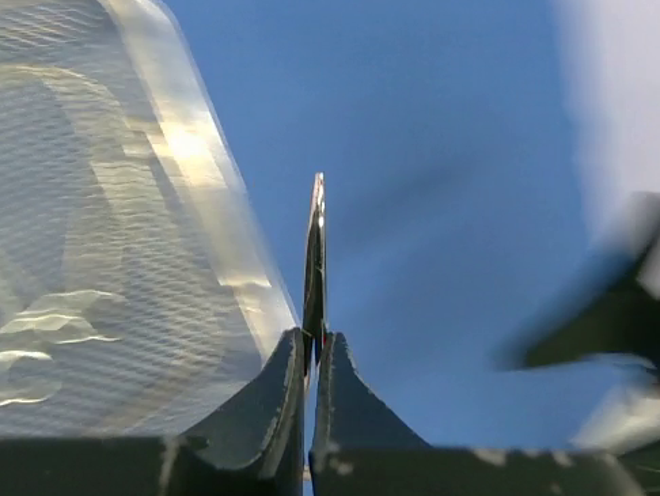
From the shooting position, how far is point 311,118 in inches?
17.48

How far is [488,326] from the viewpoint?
0.597 metres

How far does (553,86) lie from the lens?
71.8 centimetres

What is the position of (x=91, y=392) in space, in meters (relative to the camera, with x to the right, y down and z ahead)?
(-0.145, 0.088, 0.321)

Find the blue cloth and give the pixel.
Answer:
(451, 154)

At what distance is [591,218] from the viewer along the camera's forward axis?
2.557 feet

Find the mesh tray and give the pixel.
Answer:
[198,180]

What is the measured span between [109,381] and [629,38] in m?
0.741

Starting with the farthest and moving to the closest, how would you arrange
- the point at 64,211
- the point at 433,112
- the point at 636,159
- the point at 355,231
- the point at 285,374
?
the point at 636,159 → the point at 433,112 → the point at 355,231 → the point at 64,211 → the point at 285,374

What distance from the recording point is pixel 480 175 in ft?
1.955

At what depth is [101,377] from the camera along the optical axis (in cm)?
32.5

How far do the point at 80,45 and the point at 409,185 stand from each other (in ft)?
0.989

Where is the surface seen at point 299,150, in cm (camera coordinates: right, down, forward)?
(-2.4, -7.8, 43.4)

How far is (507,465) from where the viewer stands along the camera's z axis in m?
0.031

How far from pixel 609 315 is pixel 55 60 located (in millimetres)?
344

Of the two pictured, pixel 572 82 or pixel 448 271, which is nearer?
pixel 448 271

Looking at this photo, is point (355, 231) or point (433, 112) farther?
point (433, 112)

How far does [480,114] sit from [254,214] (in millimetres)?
323

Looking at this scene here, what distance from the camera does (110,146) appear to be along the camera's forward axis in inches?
13.21
